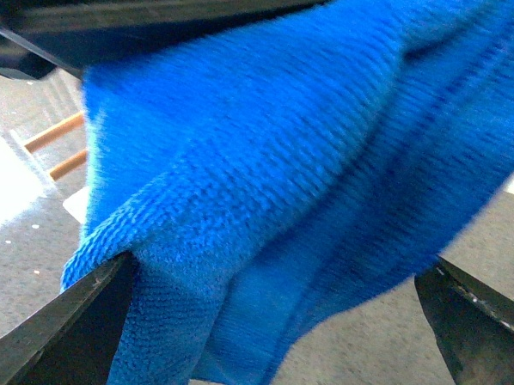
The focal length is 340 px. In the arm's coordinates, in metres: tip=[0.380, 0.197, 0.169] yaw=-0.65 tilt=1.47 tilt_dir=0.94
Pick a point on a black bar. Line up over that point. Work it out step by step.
Black bar: at (161, 3)
Where the gripper would land: (265, 259)
Error right in the picture ≈ -0.011 m
Error up in the picture ≈ 0.015 m
Picture right, in the arm's axes = (cos(yaw), sin(yaw)) = (cos(-0.65), sin(-0.65)) = (0.796, -0.605)
Picture up, in the arm's axes = (-sin(yaw), cos(yaw)) = (0.605, 0.796)
Move = error right × picture right + error up × picture up = -0.011 × (0.796, -0.605) + 0.015 × (0.605, 0.796) = (0.000, 0.019) m
Goal = tip + move = (0.380, 0.197) + (0.000, 0.019) = (0.380, 0.216) m
Length of the move = √(0.000² + 0.019²) = 0.019 m
Lined up before moving (within 0.02 m)? 0.019 < 0.02, so yes
